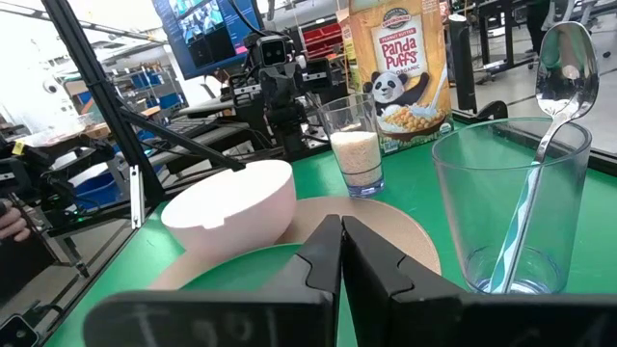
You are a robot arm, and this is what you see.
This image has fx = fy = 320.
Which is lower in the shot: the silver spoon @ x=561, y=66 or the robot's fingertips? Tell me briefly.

The robot's fingertips are lower in the shot.

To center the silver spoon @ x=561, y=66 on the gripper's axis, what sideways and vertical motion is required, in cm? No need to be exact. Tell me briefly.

Move 13 cm right and 5 cm up.

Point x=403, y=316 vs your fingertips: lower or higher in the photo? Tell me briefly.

In the photo, point x=403, y=316 appears lower than the fingertips.

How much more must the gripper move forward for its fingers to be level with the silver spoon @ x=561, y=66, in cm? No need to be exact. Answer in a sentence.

The approach depth from the fingertips to the silver spoon @ x=561, y=66 is about 10 cm.

